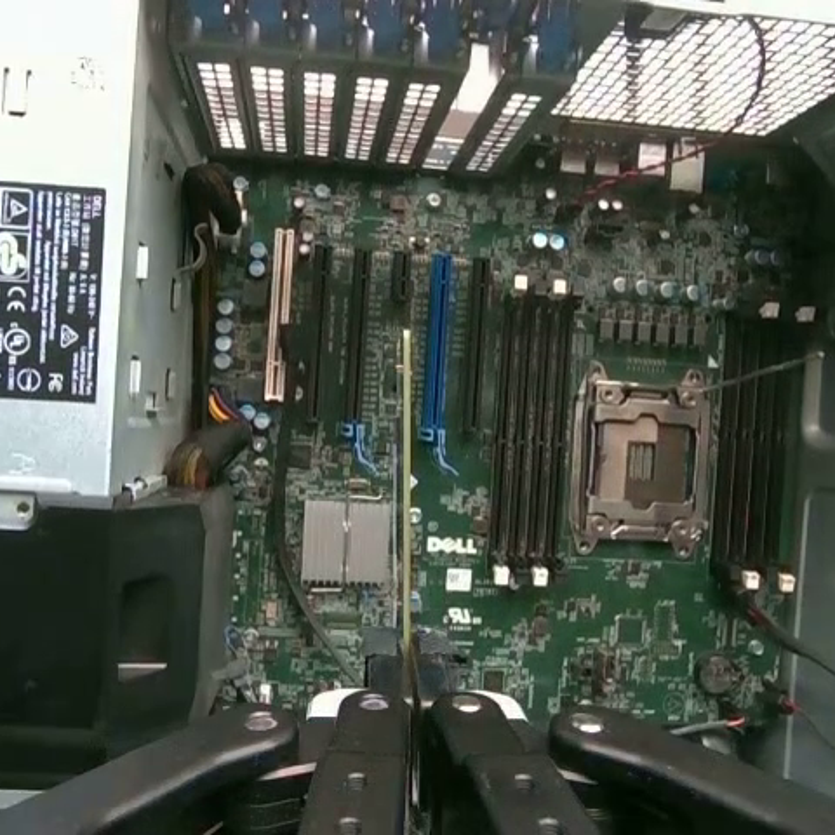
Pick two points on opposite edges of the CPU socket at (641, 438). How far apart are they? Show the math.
Actual span ≈ 8.4 cm
Endpoints: (638, 540), (643, 383)
Apparent span = √((643 - 638)² + (540 - 383)²) = 157 px
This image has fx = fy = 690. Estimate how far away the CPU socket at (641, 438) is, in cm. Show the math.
Depth = focal length · actual span / apparent span = 690 · 8.4 / 157 = 36.9 cm
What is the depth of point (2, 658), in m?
0.201
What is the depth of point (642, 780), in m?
0.091
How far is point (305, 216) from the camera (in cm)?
35.3
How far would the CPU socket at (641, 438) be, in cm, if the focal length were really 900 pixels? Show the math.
Depth = focal length · actual span / apparent span = 900 · 8.4 / 157 = 48.2 cm
